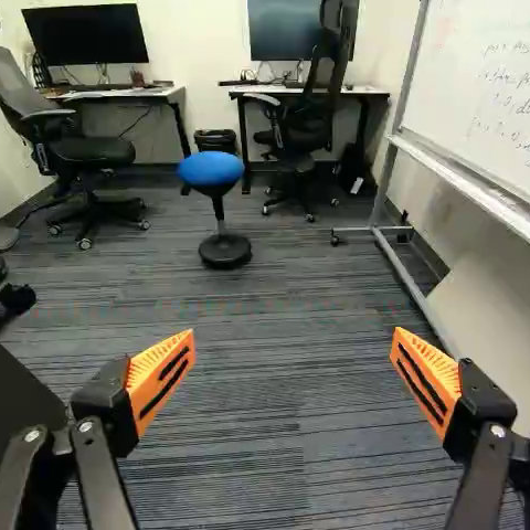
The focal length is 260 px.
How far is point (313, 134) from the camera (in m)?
1.782
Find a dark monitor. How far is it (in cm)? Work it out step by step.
Position in the image: (80, 33)
Edge pixels: (32, 37), (141, 32)
Span in the image = sqrt((141 - 32)^2 + (37 - 32)^2) = 109 px
True span ≈ 81.4 cm
Distance = focal length * true span / span in the image = 260 * 81.4 / 109 = 194.2 cm
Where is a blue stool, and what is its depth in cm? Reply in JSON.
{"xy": [212, 171], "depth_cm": 122.3}
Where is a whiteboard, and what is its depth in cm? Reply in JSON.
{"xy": [521, 83], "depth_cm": 68.9}
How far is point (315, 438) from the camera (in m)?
0.902
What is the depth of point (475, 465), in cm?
9.0
